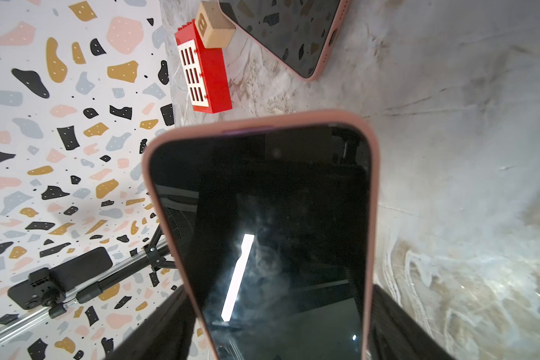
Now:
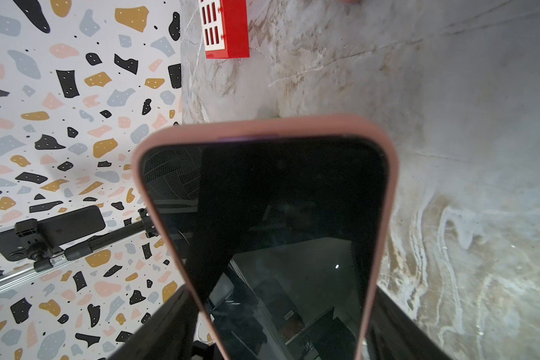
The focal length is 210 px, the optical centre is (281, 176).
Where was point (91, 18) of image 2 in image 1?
[86, 79]
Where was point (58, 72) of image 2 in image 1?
[58, 129]
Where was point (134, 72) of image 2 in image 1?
[129, 118]
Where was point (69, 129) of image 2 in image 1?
[72, 177]
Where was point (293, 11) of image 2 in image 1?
[265, 77]
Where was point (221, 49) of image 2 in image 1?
[206, 106]
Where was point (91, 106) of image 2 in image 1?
[91, 154]
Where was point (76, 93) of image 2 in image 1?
[77, 145]
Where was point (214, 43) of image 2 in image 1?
[199, 100]
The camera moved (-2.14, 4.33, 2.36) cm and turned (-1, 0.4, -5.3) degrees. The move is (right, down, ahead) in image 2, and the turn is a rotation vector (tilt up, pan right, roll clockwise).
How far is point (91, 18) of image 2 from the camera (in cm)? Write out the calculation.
Same point in image 1: (86, 79)
Lens distortion: small, but non-square pixels can throw off triangulation
Estimated depth ~ 35.0 cm
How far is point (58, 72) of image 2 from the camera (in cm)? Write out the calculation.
Same point in image 1: (58, 129)
Lens distortion: small, but non-square pixels can throw off triangulation
Estimated depth ~ 37.2 cm
